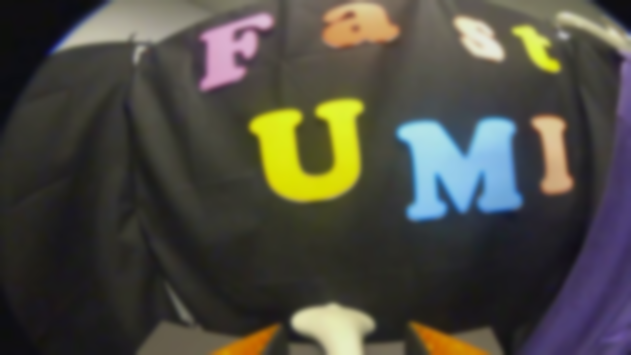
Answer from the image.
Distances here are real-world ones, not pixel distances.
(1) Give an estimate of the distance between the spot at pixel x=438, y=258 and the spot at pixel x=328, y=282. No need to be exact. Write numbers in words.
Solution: thirty-five centimetres
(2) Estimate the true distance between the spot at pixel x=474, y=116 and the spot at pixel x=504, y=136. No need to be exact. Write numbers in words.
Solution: eleven centimetres
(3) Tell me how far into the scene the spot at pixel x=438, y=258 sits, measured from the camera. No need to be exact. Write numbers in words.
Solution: sixty-three centimetres
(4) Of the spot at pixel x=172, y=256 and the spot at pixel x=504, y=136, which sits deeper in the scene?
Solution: the spot at pixel x=172, y=256
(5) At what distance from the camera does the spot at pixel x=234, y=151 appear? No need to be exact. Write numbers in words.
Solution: sixty-eight centimetres
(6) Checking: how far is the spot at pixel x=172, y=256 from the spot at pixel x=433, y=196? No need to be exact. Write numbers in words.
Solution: eighty-five centimetres
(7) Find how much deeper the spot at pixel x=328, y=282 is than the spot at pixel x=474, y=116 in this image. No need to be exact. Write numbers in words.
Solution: ten centimetres
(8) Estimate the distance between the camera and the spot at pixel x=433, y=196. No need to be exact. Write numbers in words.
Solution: sixty-two centimetres
